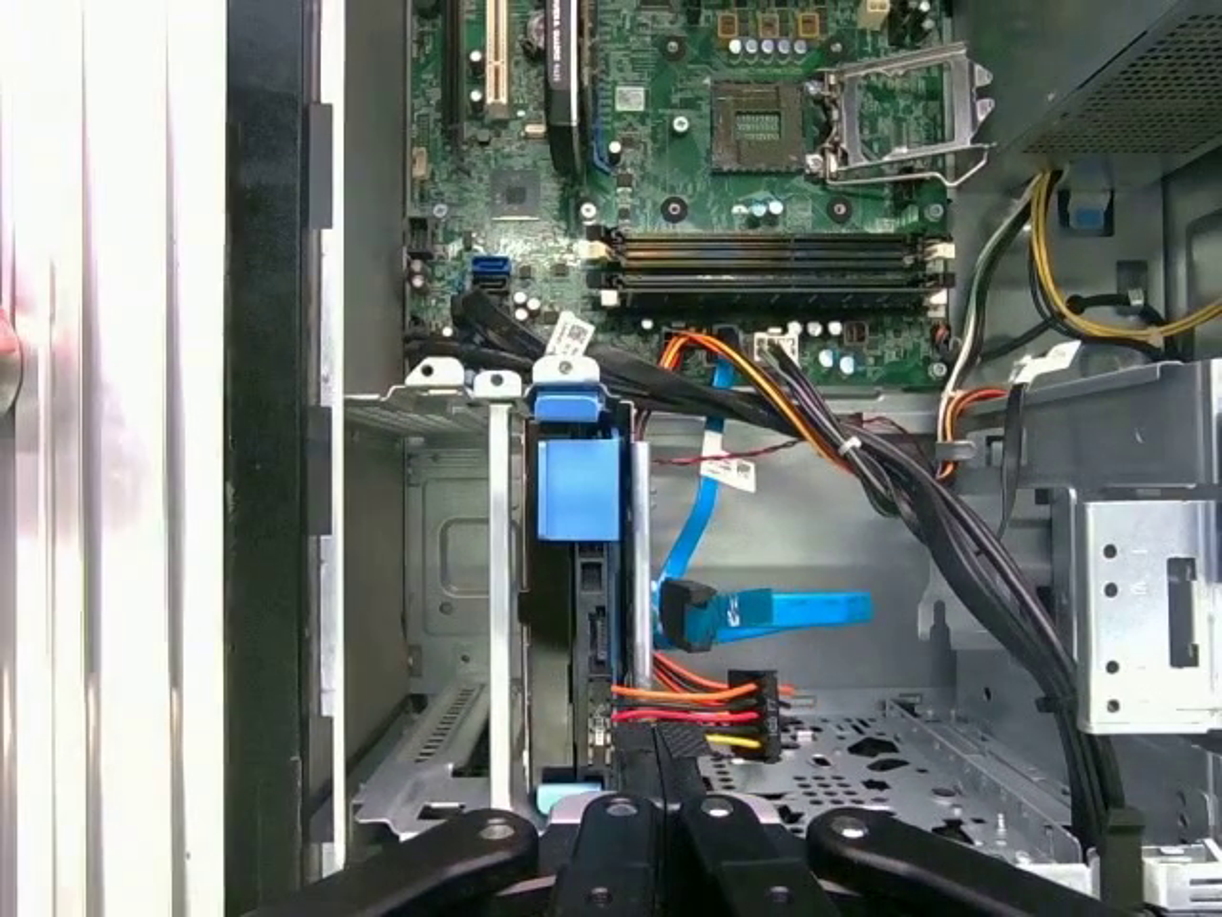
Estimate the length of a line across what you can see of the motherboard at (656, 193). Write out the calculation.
True size: about 24.1 cm
Opposite edges: (409, 193), (946, 193)
Apparent size = 946 - 409 = 537 px
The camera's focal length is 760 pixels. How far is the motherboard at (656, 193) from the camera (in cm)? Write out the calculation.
Depth = focal length * true size / apparent size = 760 * 24.1 / 537 = 34.1 cm
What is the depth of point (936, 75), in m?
0.339
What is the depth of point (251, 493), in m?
0.179
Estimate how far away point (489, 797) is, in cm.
21.3
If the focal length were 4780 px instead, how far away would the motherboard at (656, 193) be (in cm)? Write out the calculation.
Depth = focal length * true size / apparent size = 4780 * 24.1 / 537 = 214.5 cm
